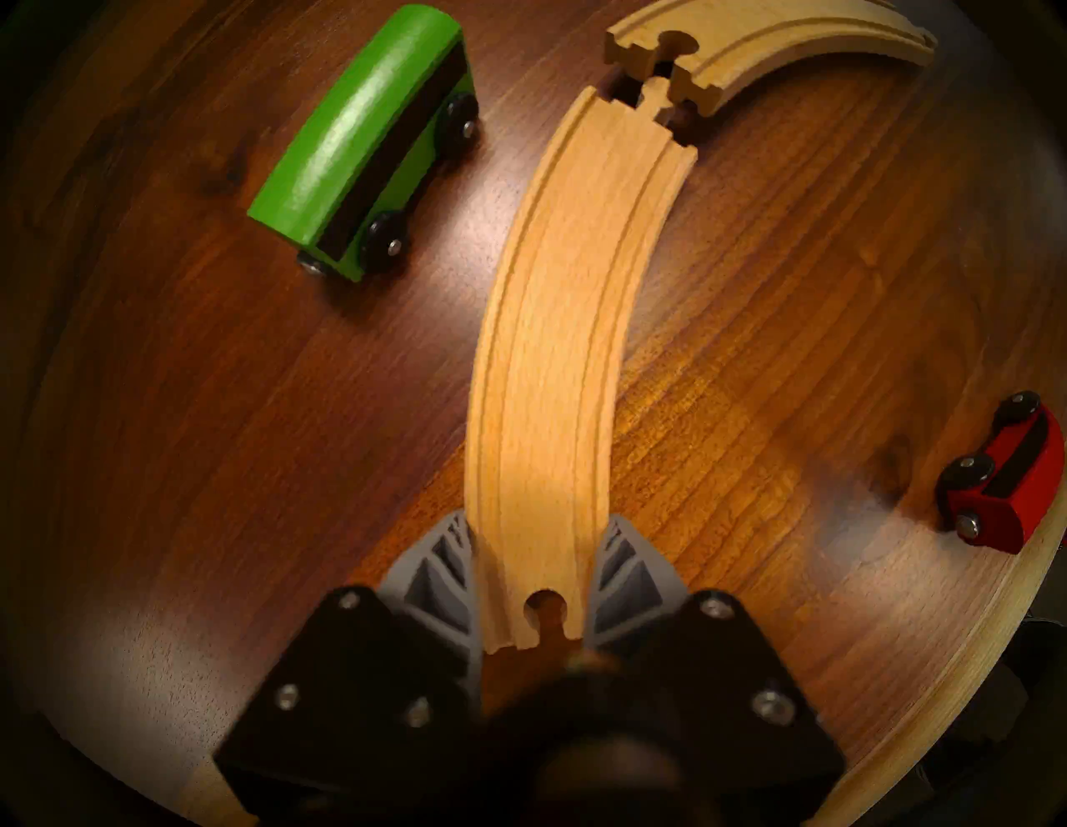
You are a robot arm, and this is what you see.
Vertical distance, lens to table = 0.122m.
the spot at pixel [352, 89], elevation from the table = 0.036m.
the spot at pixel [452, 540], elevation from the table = 0.022m.
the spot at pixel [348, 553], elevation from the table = 0.000m.
